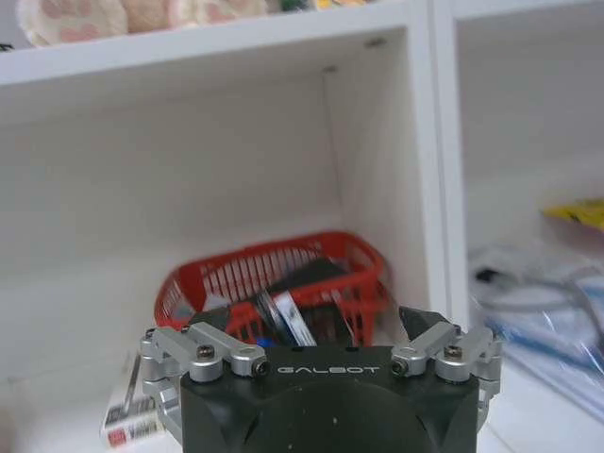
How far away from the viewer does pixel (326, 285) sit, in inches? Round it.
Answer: That's 14 inches.
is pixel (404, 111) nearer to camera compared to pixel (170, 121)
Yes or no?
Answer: Yes
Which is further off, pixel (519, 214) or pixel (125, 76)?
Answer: Pixel (519, 214), by depth.
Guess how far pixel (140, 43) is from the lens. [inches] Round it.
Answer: Looks like 9 inches.
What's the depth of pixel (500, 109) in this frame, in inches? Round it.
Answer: I'd estimate 22 inches.
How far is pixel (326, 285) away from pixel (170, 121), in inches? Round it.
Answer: About 11 inches, straight-line.
